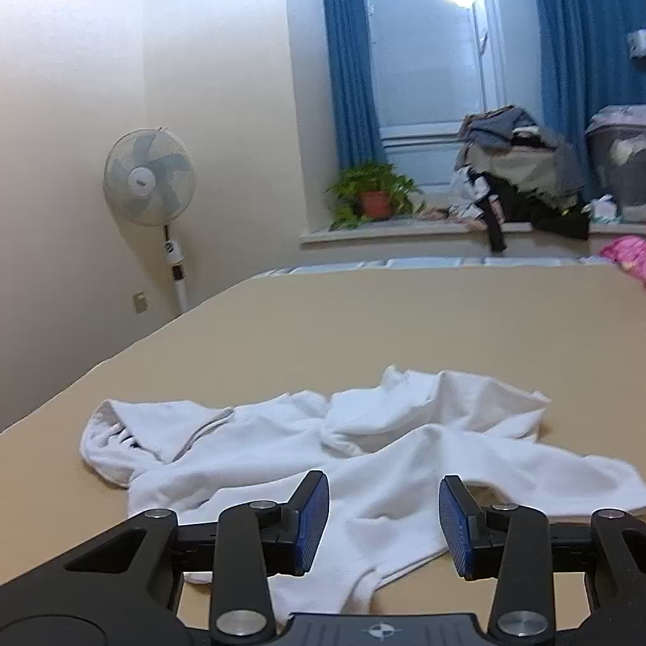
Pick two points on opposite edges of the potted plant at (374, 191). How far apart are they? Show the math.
Actual span ≈ 38.8 cm
Opposite edges: (337, 200), (414, 183)
Span in pixels = √((414 − 337)² + (200 − 183)²) = 79 px
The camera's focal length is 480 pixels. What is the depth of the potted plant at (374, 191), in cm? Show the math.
Depth = focal length × actual span / span in pixels = 480 × 38.8 / 79 = 235.7 cm
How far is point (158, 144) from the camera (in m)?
1.648
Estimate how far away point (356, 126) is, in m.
2.361
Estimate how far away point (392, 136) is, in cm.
243.9
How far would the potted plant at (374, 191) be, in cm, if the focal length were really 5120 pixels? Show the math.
Depth = focal length × actual span / span in pixels = 5120 × 38.8 / 79 = 2514.6 cm
